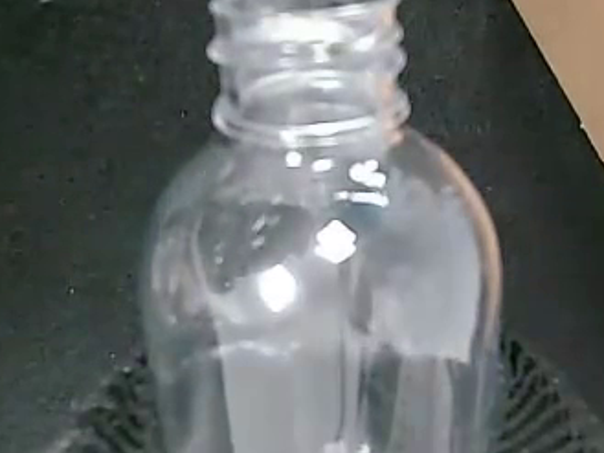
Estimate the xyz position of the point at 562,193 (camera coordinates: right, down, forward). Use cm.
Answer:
(7.3, -0.9, 23.0)

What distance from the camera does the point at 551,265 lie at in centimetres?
23.1

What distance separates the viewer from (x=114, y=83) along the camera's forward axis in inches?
8.43

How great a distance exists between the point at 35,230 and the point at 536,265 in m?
0.13

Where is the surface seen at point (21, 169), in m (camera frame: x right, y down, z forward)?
(-0.069, -0.014, 0.213)

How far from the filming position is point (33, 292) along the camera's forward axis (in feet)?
0.71

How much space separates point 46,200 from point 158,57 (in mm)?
45

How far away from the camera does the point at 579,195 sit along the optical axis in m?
0.23

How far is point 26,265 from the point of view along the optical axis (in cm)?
21.6

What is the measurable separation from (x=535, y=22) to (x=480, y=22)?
1.5 centimetres

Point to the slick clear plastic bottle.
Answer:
(327,307)

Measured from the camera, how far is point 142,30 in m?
0.21

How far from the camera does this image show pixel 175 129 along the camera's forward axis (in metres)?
0.22

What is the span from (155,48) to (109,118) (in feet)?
0.07

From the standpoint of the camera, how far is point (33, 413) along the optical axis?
0.22m
